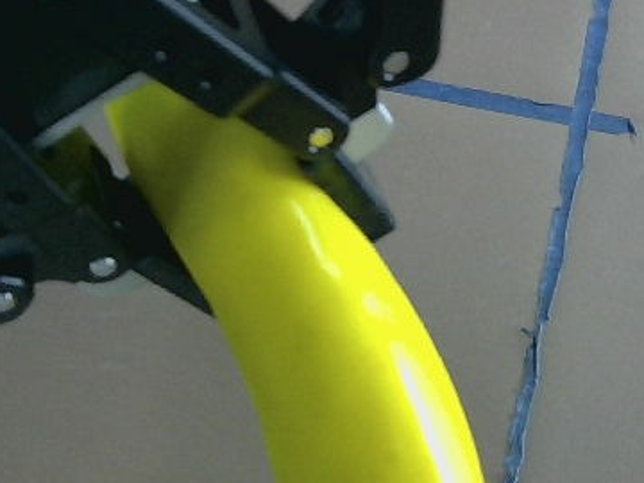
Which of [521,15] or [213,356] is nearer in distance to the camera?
[213,356]

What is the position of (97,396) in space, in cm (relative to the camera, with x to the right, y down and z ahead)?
(-10.0, 6.9, 37.6)

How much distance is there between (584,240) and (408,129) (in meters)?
0.098

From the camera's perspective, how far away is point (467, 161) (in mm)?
390

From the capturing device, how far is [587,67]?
0.399 m

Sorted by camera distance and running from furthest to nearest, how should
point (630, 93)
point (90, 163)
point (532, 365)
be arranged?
point (630, 93) → point (532, 365) → point (90, 163)

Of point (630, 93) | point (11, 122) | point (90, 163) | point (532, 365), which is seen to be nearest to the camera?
point (11, 122)

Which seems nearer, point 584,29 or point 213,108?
point 213,108

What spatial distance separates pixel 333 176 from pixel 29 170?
47mm

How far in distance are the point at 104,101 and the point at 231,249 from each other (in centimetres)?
3.5

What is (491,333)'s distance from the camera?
36.3 cm

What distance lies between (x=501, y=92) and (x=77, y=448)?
256mm

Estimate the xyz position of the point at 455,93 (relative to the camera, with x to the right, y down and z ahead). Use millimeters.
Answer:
(66, -73, 402)

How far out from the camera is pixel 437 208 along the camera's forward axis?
1.261 ft

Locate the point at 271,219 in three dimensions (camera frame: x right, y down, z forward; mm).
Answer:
(-8, -4, 135)

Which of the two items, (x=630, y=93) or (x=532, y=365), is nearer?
(x=532, y=365)

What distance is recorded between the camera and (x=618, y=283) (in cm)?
36.3

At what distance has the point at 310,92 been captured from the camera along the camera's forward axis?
0.122 meters

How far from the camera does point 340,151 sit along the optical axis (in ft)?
0.443

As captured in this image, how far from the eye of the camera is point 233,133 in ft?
0.455

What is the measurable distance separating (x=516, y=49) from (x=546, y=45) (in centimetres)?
1.5

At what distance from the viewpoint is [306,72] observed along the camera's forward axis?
0.125 meters
